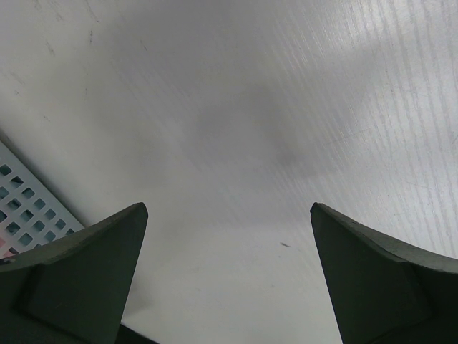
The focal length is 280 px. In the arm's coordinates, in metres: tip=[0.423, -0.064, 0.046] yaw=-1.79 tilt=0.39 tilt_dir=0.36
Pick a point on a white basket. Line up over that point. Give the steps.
White basket: pixel (36, 220)
Spot straight below the gripper: (239, 175)
Error right in the image ≈ -0.137 m
Error up in the image ≈ -0.035 m
Image right, in the arm's axes = (cos(yaw), sin(yaw)) = (cos(-1.79), sin(-1.79)) = (-0.217, -0.976)
Image up, in the arm's axes = (-sin(yaw), cos(yaw)) = (0.976, -0.217)
Move = error right * image right + error up * image up = -0.137 * (-0.217, -0.976) + (-0.035) * (0.976, -0.217) = (-0.004, 0.141) m
Target = tip + move = (0.423, -0.064) + (-0.004, 0.141) = (0.419, 0.077) m
Length of the move = sqrt((-0.004)^2 + 0.141^2) = 0.141 m
Already lined up (within 0.02 m)? 0.141 >= 0.02, so no
